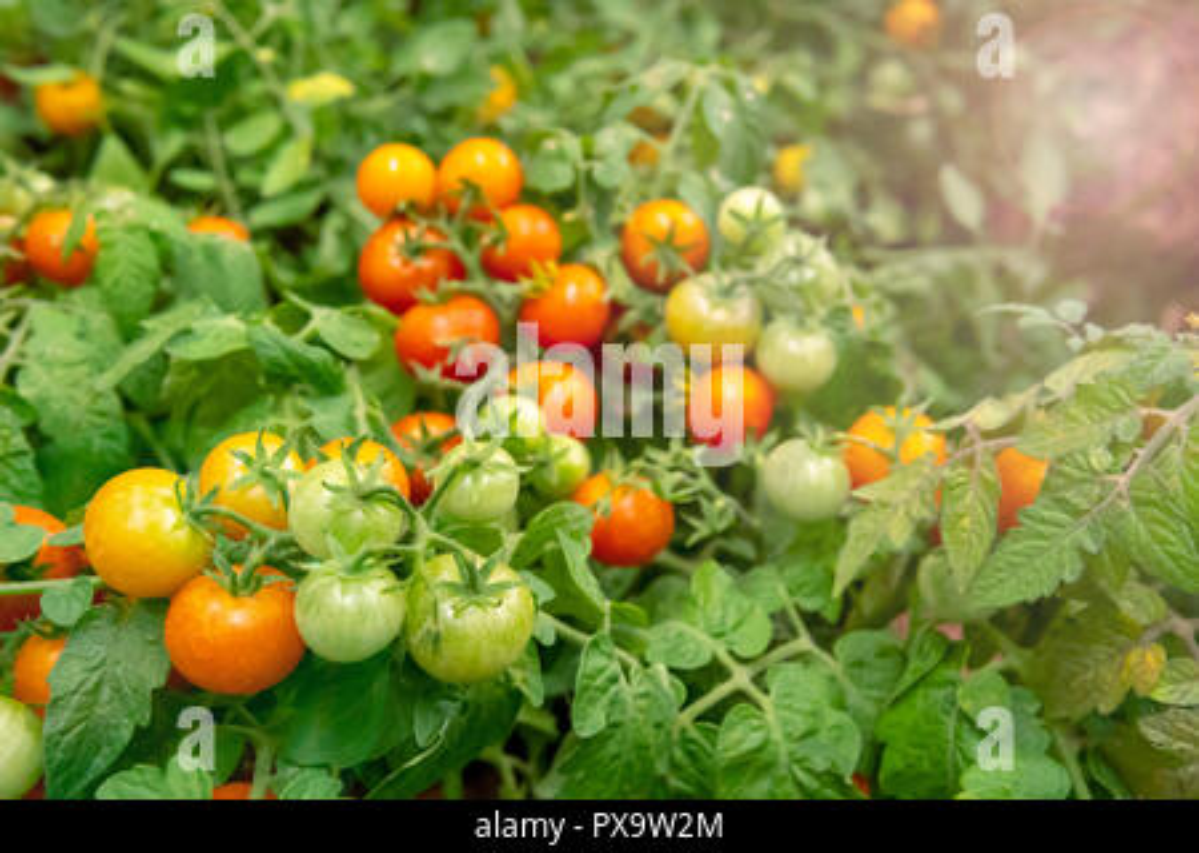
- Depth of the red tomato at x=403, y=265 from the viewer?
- 49.2 centimetres
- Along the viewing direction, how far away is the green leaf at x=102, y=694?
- 37.7 centimetres
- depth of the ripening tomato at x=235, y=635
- 37.0 centimetres
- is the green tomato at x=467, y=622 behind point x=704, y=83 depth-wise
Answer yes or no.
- No
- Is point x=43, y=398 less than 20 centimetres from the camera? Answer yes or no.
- No
